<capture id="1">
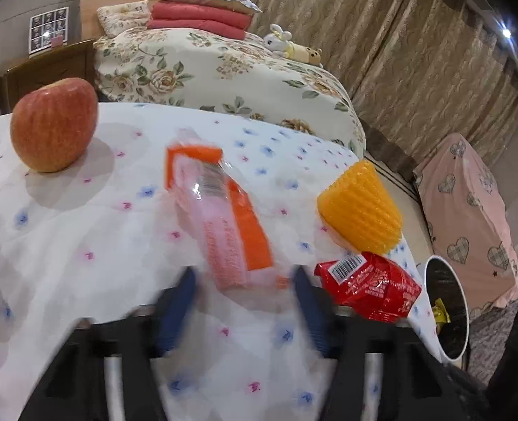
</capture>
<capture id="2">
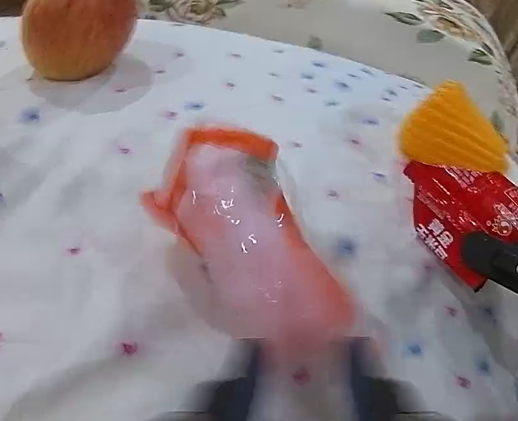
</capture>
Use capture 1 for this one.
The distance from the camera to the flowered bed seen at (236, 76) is 70.8 centimeters.
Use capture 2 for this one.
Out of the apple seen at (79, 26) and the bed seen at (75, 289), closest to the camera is the bed.
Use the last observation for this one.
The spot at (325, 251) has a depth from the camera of 19.6 centimeters.
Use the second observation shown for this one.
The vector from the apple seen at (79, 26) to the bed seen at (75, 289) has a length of 18.0 centimeters.
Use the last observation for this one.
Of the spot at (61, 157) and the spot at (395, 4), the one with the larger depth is the spot at (395, 4).
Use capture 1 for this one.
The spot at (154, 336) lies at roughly 6.2 centimeters from the camera.
